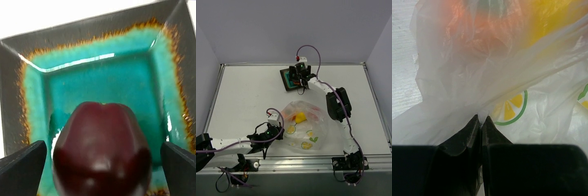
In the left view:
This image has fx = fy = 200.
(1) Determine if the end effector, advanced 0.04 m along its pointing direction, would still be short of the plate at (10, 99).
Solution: Yes
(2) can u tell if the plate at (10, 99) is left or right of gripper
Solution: left
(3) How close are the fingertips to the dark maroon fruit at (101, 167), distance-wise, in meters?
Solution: 0.033
